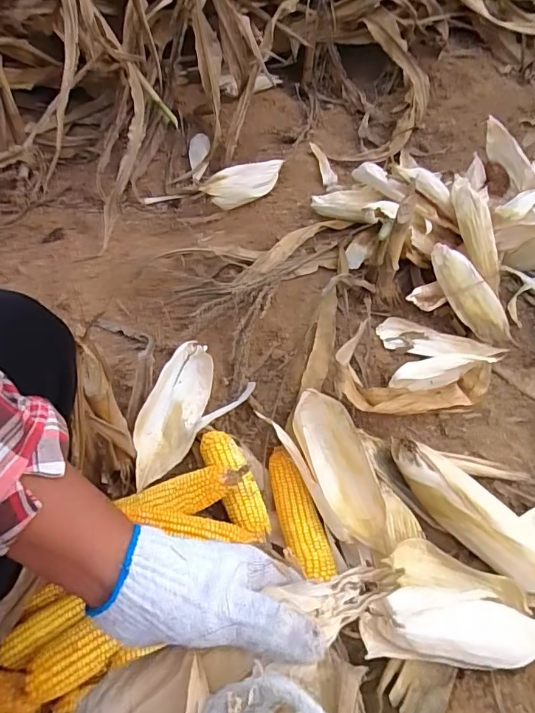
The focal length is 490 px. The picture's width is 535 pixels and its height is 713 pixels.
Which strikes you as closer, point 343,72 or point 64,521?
point 64,521

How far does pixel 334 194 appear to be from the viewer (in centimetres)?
97.4

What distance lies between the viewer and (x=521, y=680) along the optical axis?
590 mm

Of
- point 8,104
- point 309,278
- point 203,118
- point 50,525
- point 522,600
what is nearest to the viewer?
point 50,525

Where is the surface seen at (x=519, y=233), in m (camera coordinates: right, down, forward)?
(0.491, -0.242, 0.934)

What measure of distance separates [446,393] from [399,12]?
3.740 feet

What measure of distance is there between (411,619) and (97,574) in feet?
1.274

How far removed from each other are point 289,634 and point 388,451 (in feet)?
1.567

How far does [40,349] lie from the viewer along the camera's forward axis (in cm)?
43.5

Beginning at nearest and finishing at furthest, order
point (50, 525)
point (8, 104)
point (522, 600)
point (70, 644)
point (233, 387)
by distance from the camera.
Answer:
point (50, 525) < point (70, 644) < point (522, 600) < point (233, 387) < point (8, 104)

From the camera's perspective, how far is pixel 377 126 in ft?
4.310

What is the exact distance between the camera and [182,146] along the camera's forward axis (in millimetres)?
1137

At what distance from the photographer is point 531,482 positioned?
2.505 ft

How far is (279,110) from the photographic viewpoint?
1233mm

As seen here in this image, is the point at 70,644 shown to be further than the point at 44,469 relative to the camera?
Yes

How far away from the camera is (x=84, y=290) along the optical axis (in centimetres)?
84.7

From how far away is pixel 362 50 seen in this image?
1340 millimetres

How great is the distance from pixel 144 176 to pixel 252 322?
1.814 ft

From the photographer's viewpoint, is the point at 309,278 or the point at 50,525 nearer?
the point at 50,525

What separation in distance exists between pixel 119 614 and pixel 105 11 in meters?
1.376

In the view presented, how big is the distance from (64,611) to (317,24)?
140.6 cm

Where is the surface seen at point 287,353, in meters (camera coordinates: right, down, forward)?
(0.033, -0.008, 0.793)

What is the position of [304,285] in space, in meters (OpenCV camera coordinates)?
(0.066, -0.131, 0.863)
